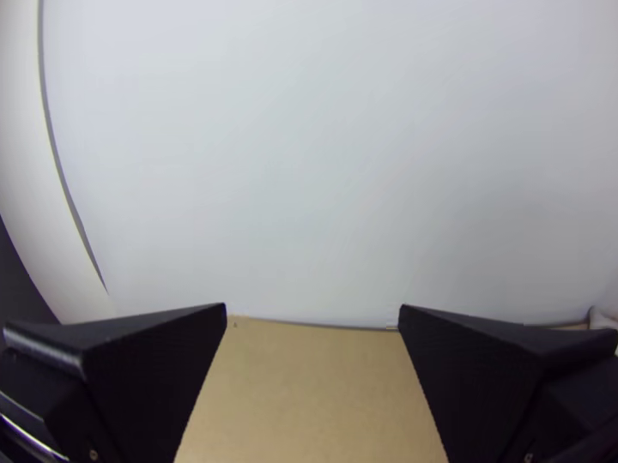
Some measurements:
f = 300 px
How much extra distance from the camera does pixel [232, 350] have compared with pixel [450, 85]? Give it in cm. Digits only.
21.3
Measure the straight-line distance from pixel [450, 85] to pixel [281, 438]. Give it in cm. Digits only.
62.1
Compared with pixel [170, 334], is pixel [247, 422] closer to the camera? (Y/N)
N.
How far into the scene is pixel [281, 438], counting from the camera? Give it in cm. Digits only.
41.3
